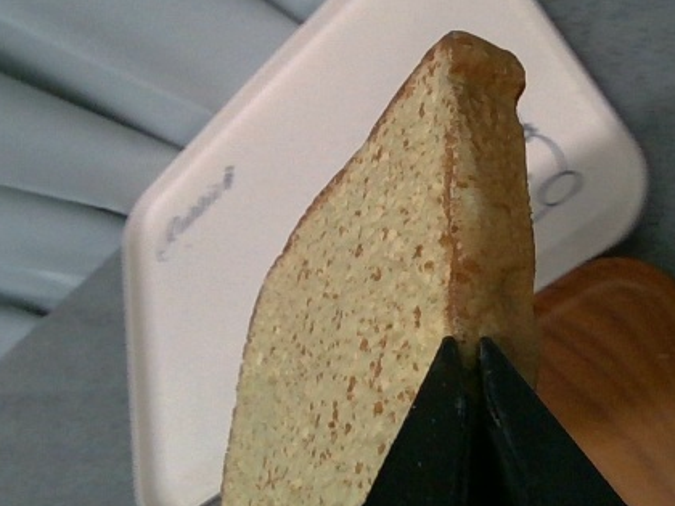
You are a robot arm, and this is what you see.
The image puts the point at (x=12, y=270) at a depth of twenty-four inches.
The point at (x=333, y=322) and the point at (x=473, y=325) differ in depth, and the closer of them is the point at (x=473, y=325).
As the crow flies, the point at (x=161, y=175) to the point at (x=79, y=87) is four inches.
From the viewpoint of this photo, the point at (x=161, y=175) is twenty-one inches away.
When the point at (x=79, y=87) and the point at (x=434, y=130) are compared by camera distance, the farther is the point at (x=79, y=87).
The image puts the point at (x=378, y=344) at a depth of five inches.
